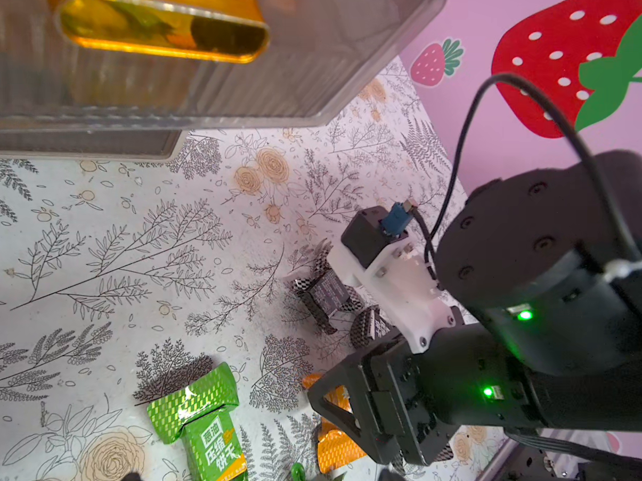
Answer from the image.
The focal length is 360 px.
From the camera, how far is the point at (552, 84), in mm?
approximately 603 millimeters
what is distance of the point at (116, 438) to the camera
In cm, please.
approximately 19.2 centimeters
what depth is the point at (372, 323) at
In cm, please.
approximately 33.9 centimeters
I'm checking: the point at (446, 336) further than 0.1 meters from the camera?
yep
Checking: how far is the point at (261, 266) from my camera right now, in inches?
approximately 12.2 inches
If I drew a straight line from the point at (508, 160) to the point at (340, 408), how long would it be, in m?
approximately 0.540 meters
